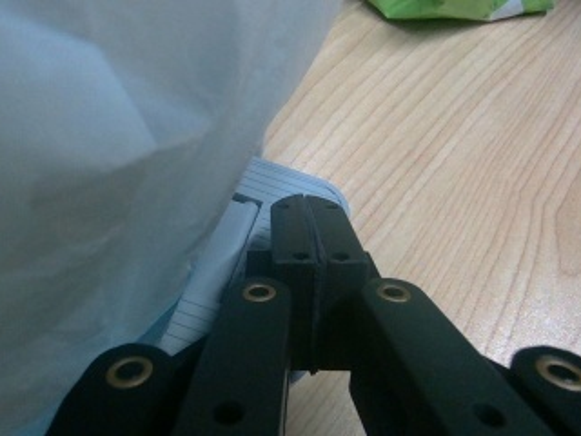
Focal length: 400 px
Tell me the distance between the camera and the surface at [304, 393].
[A] 10.7 cm
[B] 6.2 cm
Answer:
A
How far apart are the surface at [494, 298] and the surface at [354, 113] in real space, point to point?
[A] 13.5 cm
[B] 9.0 cm
Answer:
B
Verify: the surface at [280, 277] has smaller depth from the camera than the surface at [354, 113].
[A] No
[B] Yes
Answer:
B
Who's farther from the camera here, the surface at [124, 271] or the surface at [494, 298]?
[A] the surface at [494, 298]
[B] the surface at [124, 271]
Answer:
A
Determine whether the surface at [574, 42] is positioned farther from the camera than the surface at [89, 289].
[A] No
[B] Yes
Answer:
B
